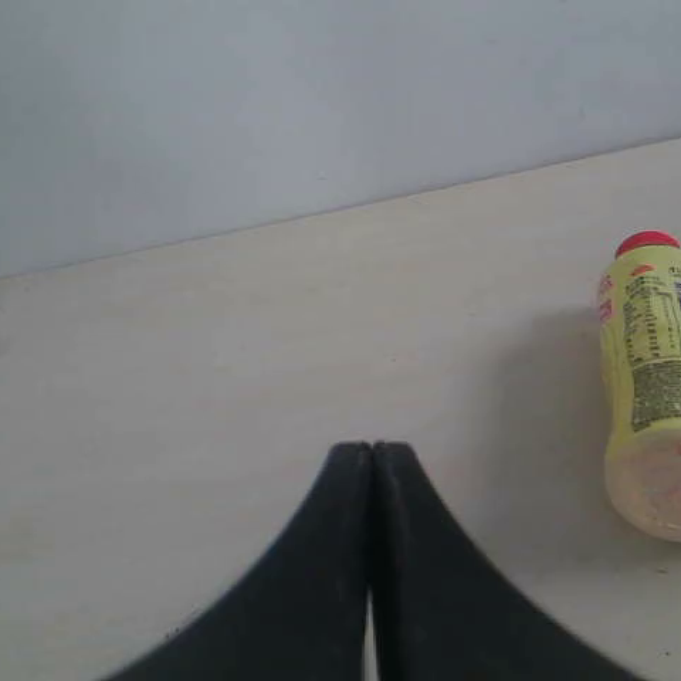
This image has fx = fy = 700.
Quick one: lateral offset from the jaws to the red cap near (649,241)?
16.6 cm to the right or so.
How far ahead of the fingertips, in the direction they point, is the red cap near (649,241)?
I'd say 30.9 cm.
